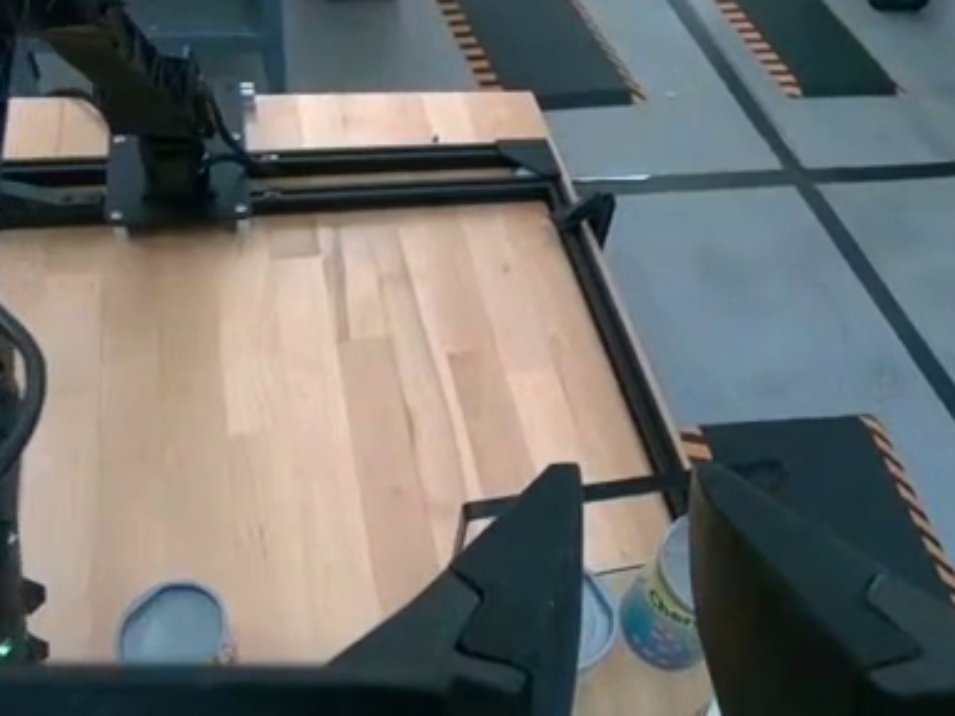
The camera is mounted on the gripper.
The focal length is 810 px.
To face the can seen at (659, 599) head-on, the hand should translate six centimetres to the right and twenty-five centimetres down.
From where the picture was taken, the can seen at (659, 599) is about forty-nine centimetres away.
